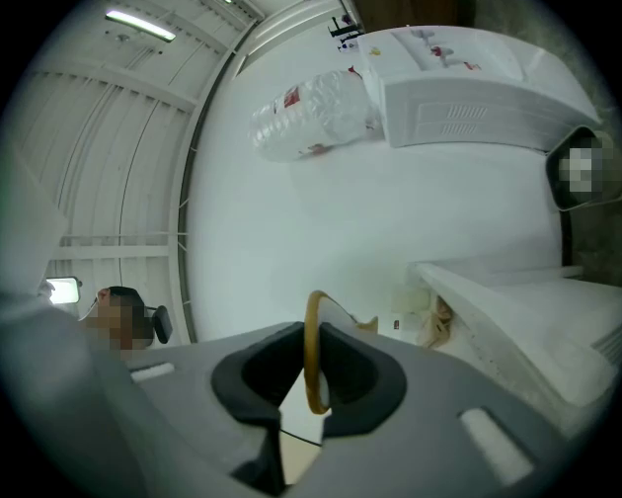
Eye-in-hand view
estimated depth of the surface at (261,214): 706 millimeters
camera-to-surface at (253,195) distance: 735 millimeters
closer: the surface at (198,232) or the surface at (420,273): the surface at (420,273)
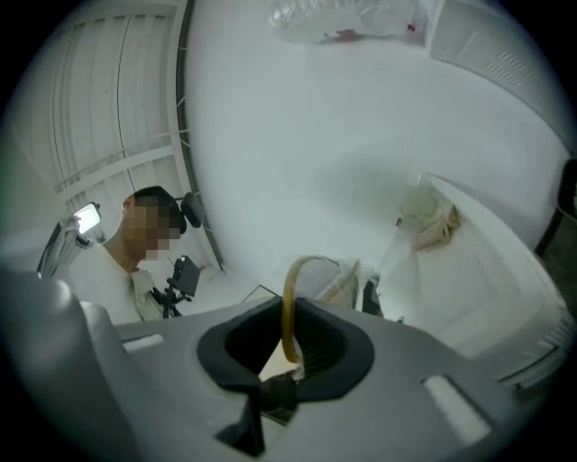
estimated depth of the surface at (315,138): 473 millimeters
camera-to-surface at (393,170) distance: 373 millimeters
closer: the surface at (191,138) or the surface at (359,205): the surface at (359,205)
